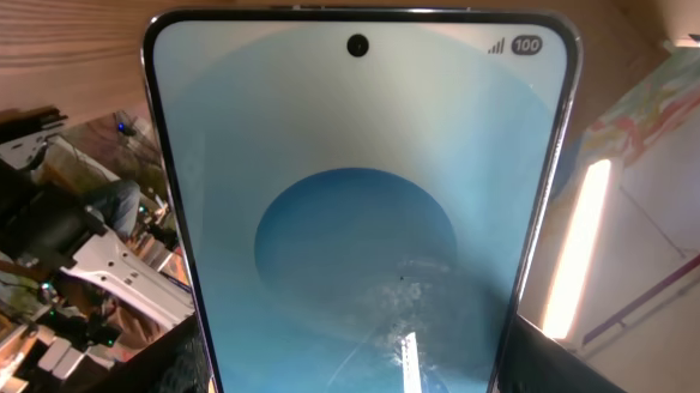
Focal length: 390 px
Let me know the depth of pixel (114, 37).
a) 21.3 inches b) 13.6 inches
a
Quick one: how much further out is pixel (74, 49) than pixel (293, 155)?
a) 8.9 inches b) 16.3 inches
b
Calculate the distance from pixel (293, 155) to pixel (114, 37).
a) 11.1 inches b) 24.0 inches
b
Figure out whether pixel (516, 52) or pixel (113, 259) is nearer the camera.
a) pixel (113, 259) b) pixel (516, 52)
b
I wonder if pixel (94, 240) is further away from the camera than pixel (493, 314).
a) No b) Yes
b
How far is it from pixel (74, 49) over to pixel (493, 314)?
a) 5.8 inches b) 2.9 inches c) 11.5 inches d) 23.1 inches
d
